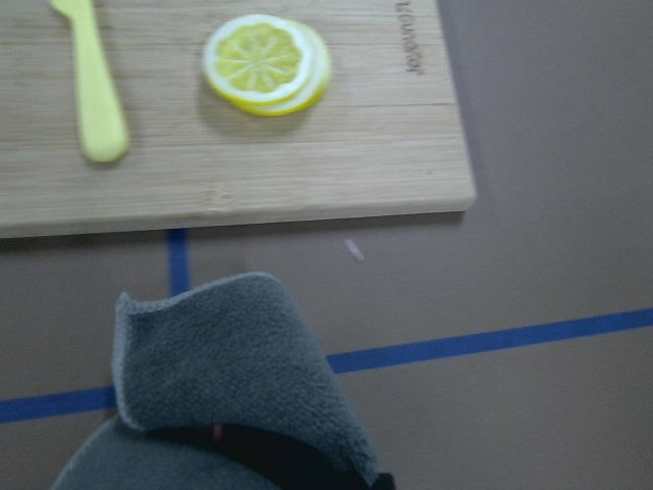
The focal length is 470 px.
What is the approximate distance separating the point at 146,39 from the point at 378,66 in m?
0.137

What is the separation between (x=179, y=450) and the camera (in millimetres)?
199

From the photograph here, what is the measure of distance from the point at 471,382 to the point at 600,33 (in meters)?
0.276

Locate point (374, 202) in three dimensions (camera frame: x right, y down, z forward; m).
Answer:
(0.026, -0.023, 0.260)

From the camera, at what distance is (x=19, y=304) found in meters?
0.233

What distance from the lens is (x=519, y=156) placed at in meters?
0.300

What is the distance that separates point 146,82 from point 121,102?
18 millimetres

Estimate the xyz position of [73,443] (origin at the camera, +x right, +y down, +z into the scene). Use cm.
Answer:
(-11.7, 9.2, 21.6)

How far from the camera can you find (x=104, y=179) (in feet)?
0.799

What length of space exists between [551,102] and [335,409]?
0.844ft

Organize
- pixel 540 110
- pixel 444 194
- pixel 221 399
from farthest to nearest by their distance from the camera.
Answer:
1. pixel 540 110
2. pixel 444 194
3. pixel 221 399

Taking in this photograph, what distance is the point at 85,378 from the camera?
0.226 m

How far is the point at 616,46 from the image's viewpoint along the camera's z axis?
0.343 metres

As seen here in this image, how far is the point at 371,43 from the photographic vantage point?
294 millimetres

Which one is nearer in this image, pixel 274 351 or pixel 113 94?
pixel 274 351

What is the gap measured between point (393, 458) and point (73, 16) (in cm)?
29.6

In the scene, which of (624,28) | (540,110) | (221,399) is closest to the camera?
(221,399)

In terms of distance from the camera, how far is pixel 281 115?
270 millimetres

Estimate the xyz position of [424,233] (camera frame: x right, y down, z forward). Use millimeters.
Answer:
(57, -6, 274)

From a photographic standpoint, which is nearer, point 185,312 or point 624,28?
point 185,312

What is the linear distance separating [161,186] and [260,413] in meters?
0.129

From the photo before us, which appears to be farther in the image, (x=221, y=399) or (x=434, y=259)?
(x=434, y=259)

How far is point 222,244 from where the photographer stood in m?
0.257
